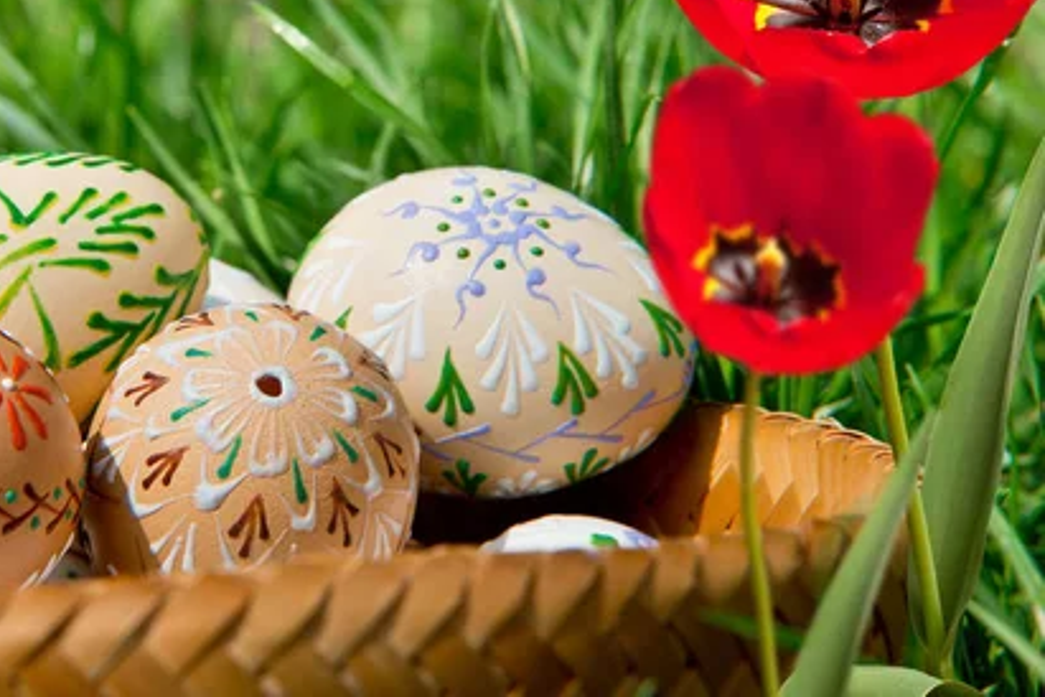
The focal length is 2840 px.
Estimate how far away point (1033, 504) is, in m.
0.471
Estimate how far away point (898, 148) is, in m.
0.337
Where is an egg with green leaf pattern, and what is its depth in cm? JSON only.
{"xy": [34, 255], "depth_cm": 43.0}
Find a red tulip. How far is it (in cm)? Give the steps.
Pixel: (786, 220)
Opposite edges: (700, 72), (863, 354)
Apparent size = sqrt((863 - 700)^2 + (354 - 72)^2) = 326 px
Real size ≈ 3.9 cm
Depth = focal length * real size / apparent size = 2840 * 3.9 / 326 = 34.0 cm
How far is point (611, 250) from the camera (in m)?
0.439
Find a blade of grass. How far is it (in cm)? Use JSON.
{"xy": [619, 6], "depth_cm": 49.9}
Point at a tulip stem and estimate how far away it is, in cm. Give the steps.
Pixel: (914, 520)
Opposite edges: (883, 342), (944, 677)
Apparent size = sqrt((944 - 883)^2 + (677 - 342)^2) = 341 px
Real size ≈ 4.5 cm
Depth = focal length * real size / apparent size = 2840 * 4.5 / 341 = 37.5 cm
